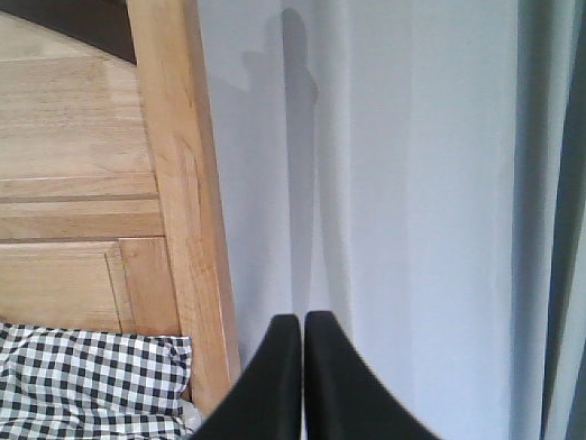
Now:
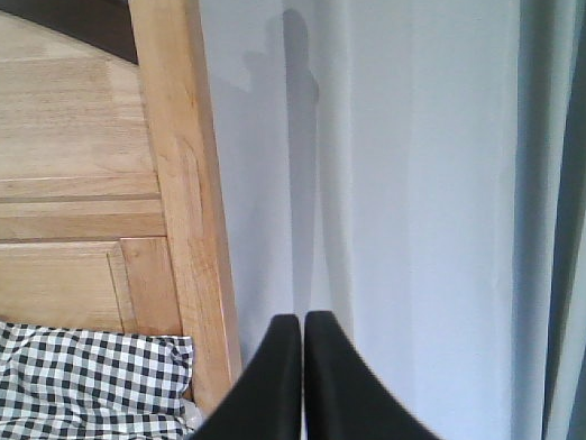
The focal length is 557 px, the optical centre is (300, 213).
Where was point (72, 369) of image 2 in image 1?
[70, 370]
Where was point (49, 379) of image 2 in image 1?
[47, 380]
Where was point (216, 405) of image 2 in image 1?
[215, 406]
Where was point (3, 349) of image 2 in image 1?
[1, 350]
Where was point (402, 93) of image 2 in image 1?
[401, 93]
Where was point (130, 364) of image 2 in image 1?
[128, 364]
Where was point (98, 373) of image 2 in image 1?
[96, 373]
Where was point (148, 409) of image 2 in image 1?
[146, 409]
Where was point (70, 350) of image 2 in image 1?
[68, 351]
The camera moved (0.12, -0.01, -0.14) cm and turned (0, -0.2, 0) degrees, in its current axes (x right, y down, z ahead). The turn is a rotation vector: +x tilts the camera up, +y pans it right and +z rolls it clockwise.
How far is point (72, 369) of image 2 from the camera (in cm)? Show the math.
Match in image 1: (70, 370)
Lens distortion: small
Corrected for the turn = (70, 370) rotated by (0, 0.2, 0) degrees = (72, 370)
Disparity in y = 370 − 369 = 1 px, too small to triangulate
Estimated depth ≈ 72.1 cm
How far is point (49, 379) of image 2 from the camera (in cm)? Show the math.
Match in image 1: (47, 380)
Lens distortion: small
Corrected for the turn = (47, 380) rotated by (0, 0.2, 0) degrees = (49, 380)
Disparity in y = 380 − 379 = 1 px, too small to triangulate
Estimated depth ≈ 71.2 cm
